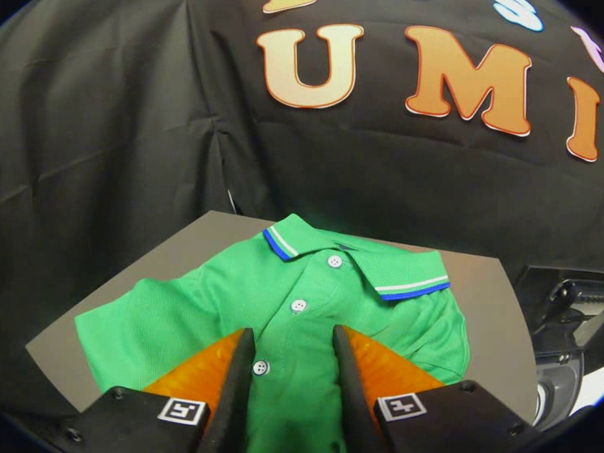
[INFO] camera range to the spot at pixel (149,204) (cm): 71.3
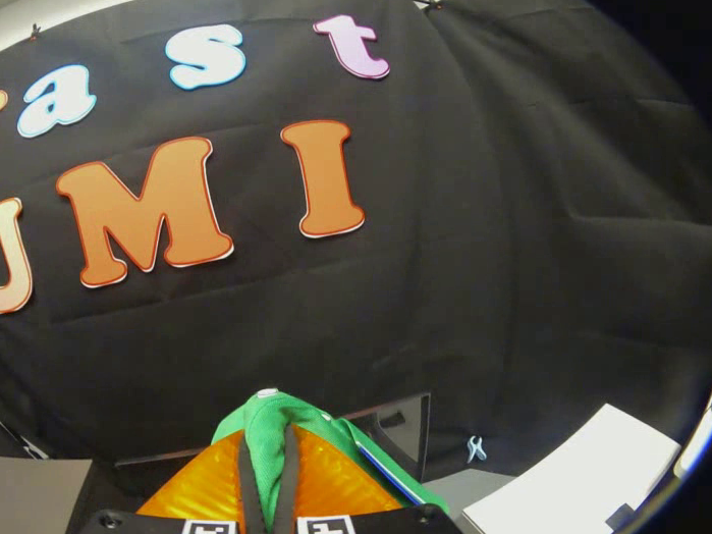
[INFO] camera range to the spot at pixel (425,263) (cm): 88.3
